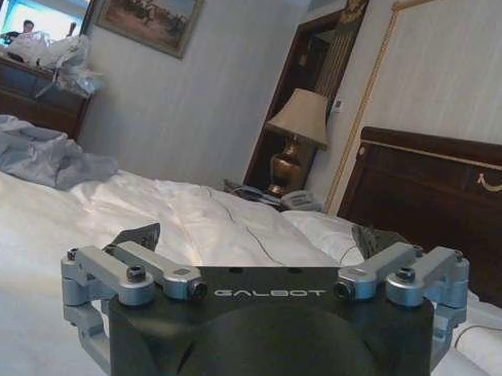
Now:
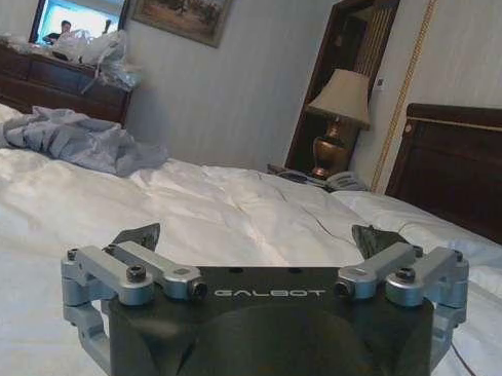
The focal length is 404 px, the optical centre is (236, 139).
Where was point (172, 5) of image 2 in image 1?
[138, 13]
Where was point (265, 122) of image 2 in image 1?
[226, 137]
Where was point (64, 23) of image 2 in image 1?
[26, 22]
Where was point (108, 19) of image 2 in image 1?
[73, 21]
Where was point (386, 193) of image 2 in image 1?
[338, 214]
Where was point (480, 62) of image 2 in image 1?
[431, 91]
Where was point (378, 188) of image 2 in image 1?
[331, 209]
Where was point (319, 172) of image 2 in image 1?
[275, 189]
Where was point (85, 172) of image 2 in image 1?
[21, 183]
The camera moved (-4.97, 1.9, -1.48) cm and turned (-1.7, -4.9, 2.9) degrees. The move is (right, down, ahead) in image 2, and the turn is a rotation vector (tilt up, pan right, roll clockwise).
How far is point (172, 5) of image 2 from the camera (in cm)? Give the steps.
Match in image 1: (138, 13)
Lens distortion: small
Corrected for the turn = (138, 13) rotated by (1.7, 4.9, -2.9) degrees = (167, 6)
Disparity in x = 167 - 172 = -5 px, too small to triangulate
Estimated depth ~ 359.9 cm
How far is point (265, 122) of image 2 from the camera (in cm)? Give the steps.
Match in image 1: (226, 137)
Lens distortion: small
Corrected for the turn = (226, 137) rotated by (1.7, 4.9, -2.9) degrees = (260, 125)
Disparity in x = 260 - 265 = -5 px, too small to triangulate
Estimated depth ~ 392.5 cm
